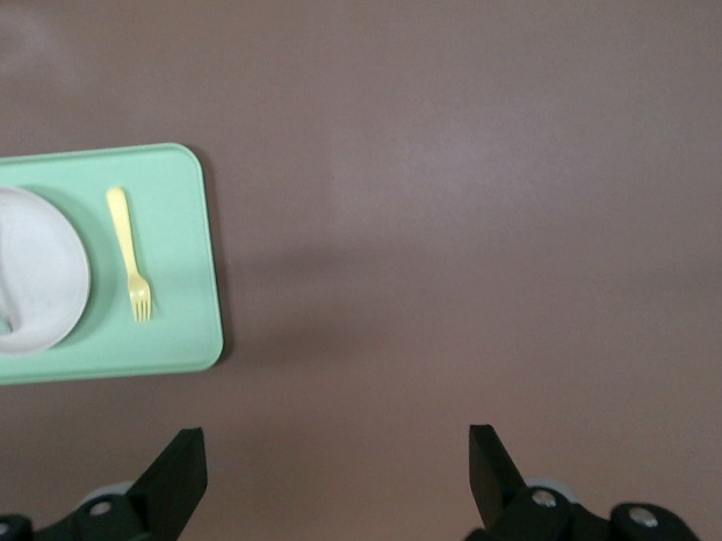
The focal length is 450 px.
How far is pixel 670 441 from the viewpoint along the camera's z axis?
53.3 centimetres

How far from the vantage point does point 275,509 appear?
569mm

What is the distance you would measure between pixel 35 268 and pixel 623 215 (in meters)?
0.691

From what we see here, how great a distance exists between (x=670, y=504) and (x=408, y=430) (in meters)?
0.336

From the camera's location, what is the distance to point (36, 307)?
543 millimetres

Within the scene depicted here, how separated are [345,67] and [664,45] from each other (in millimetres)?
346

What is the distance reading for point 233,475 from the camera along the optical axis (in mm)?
565

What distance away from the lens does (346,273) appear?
52.5 centimetres

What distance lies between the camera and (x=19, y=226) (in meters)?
0.532

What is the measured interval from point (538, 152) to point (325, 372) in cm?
35.2

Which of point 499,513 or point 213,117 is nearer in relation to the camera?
point 499,513

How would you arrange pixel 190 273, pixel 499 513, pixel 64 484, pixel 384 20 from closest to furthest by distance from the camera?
pixel 499 513, pixel 384 20, pixel 190 273, pixel 64 484

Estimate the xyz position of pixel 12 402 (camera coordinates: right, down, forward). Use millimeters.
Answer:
(-439, 166, 566)

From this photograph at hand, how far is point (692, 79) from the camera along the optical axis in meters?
0.478

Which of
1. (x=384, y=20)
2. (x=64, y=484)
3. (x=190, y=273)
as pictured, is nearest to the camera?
(x=384, y=20)

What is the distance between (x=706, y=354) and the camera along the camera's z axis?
1.697 ft

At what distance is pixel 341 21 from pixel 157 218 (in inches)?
12.04

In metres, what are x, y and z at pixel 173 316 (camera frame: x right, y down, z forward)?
(-0.224, 0.055, 0.539)

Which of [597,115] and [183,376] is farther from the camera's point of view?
[183,376]

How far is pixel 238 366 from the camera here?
1.792 ft

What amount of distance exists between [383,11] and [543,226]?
297 mm

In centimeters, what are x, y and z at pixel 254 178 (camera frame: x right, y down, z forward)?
(-12.2, -10.6, 51.6)
